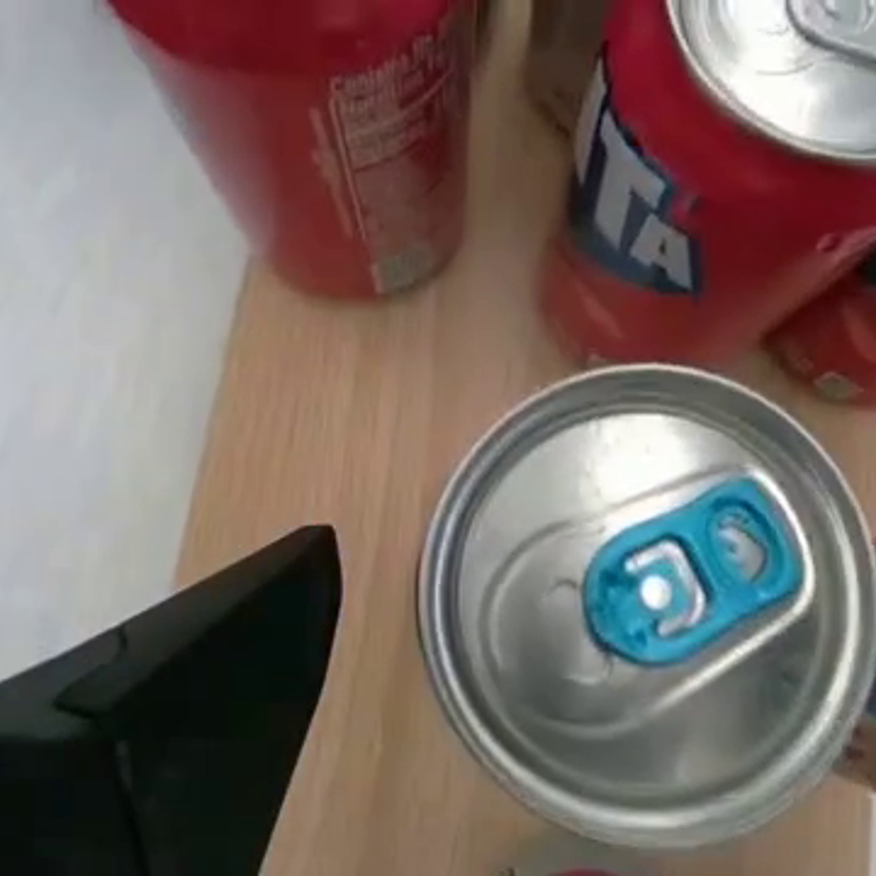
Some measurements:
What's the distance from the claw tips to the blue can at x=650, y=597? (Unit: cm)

1.3 centimeters

